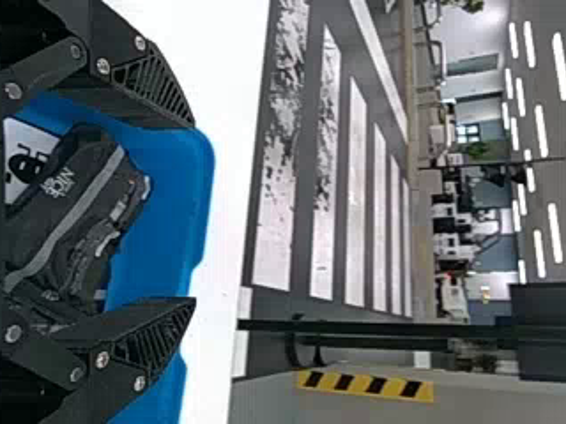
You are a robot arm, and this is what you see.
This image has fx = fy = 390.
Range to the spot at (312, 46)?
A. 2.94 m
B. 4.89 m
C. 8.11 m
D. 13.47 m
A
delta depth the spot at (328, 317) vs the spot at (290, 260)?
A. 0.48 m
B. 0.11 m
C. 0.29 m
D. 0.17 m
A
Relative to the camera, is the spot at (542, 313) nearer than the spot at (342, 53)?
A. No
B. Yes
B
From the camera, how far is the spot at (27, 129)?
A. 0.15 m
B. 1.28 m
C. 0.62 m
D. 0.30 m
D
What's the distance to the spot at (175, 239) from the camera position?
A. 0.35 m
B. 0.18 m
A
